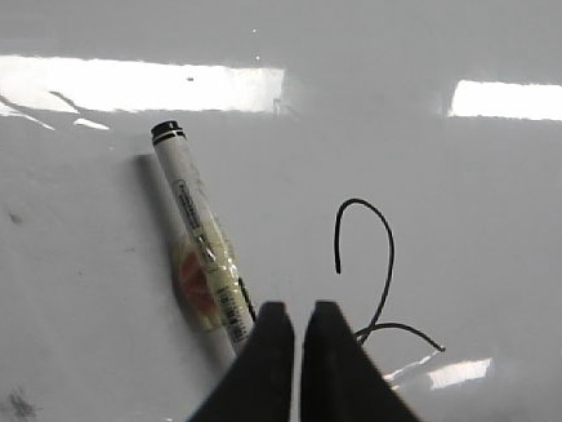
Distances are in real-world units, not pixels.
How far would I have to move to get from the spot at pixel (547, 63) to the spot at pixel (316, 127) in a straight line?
Approx. 10in.
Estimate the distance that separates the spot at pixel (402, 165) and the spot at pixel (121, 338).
Approx. 8in.
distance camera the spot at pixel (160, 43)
Approx. 13in.
